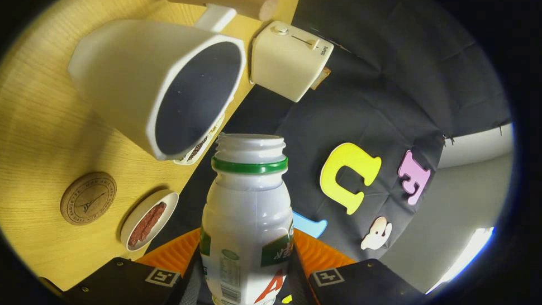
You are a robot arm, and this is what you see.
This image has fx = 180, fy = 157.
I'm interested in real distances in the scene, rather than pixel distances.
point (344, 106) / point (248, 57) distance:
59.7 centimetres.
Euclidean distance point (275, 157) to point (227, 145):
2.5 centimetres.
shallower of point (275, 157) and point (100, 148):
Point (275, 157).
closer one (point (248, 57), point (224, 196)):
Point (224, 196).
